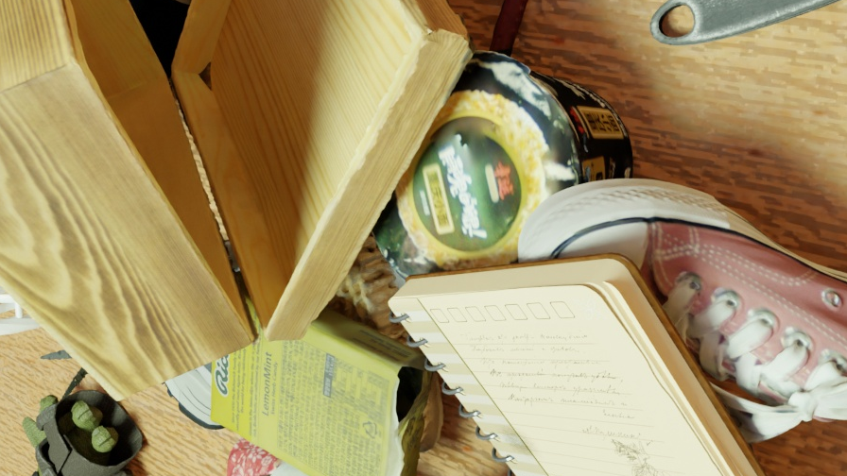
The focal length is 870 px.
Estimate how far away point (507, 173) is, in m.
0.439
